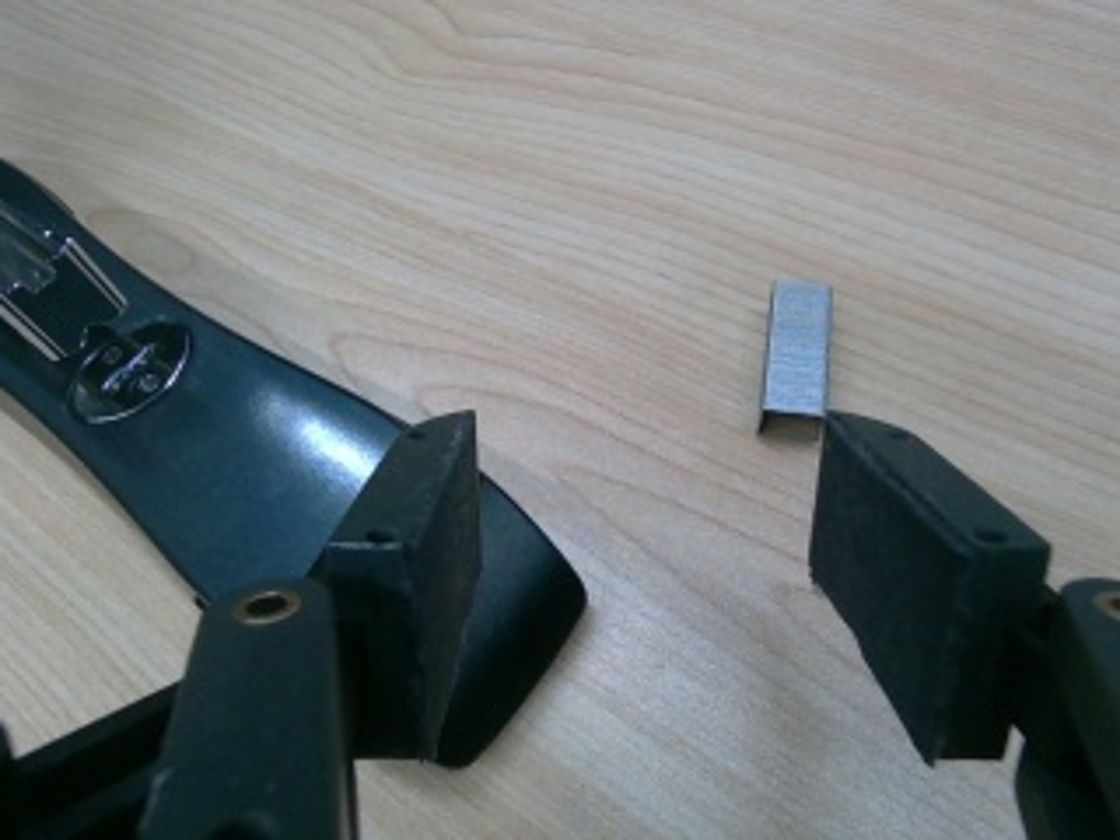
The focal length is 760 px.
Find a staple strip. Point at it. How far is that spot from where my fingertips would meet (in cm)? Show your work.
Where the fingertips would meet: pixel (643, 464), depth ~ 11.2 cm
Staple strip: pixel (799, 351), depth ~ 15.7 cm
Forward = object depth - fingertip depth = 15.7 - 11.2 = 4.5 cm
Right of the fingertips ~ 3.6 cm
Down from the fingertips ~ -2.1 cm
Total distance = sqrt(forward**2 + right**2 + down**2) = sqrt(4.5**2 + 3.6**2 + (-2.1)**2) = 6.1 cm
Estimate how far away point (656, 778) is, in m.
0.13
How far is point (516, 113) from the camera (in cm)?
22.5
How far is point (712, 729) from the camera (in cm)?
13.0
